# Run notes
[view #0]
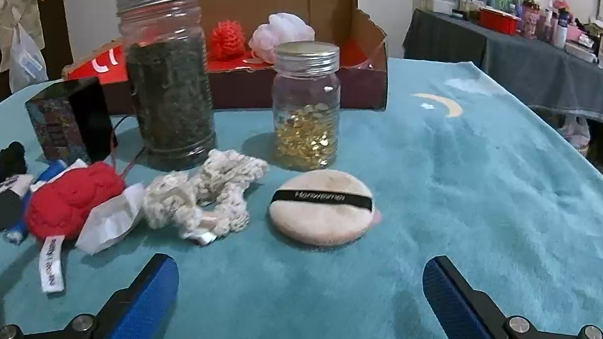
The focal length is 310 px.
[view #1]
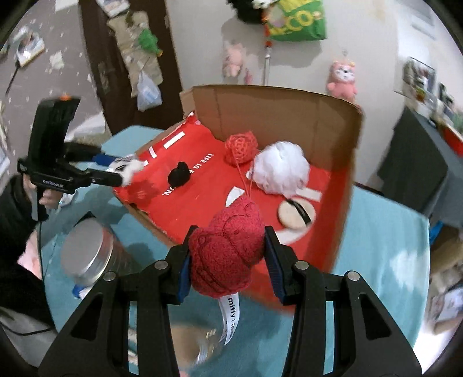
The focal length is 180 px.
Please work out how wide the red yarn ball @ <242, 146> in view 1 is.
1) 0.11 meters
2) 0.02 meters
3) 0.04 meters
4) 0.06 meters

4

